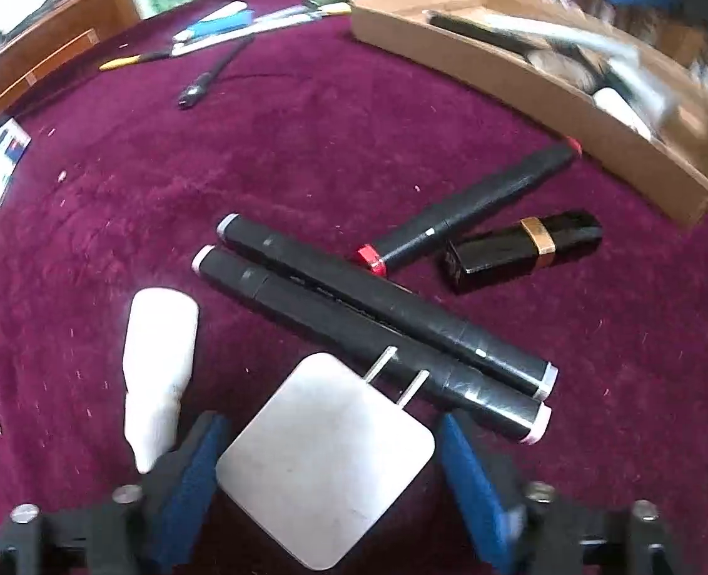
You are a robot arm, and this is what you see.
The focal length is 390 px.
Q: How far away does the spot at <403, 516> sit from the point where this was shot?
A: Roughly 10.7 centimetres from the viewpoint.
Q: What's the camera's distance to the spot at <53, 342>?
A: About 14.8 centimetres from the camera.
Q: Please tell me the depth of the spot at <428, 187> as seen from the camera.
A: 18.3 centimetres, roughly.
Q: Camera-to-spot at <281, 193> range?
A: It's about 18.7 centimetres away.
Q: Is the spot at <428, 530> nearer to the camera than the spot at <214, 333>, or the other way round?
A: Pretty sure it's the spot at <428, 530>.
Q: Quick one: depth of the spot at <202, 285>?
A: Roughly 15.9 centimetres.
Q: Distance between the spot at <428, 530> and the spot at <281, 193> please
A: Straight line: 16.1 centimetres.
